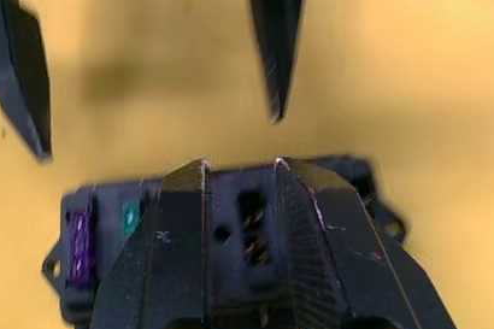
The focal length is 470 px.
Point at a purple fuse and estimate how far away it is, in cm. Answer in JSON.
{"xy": [78, 228], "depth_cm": 13.1}
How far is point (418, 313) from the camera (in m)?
0.06
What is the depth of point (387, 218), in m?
0.13
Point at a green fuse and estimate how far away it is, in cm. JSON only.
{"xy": [130, 210], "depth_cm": 13.5}
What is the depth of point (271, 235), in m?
0.12
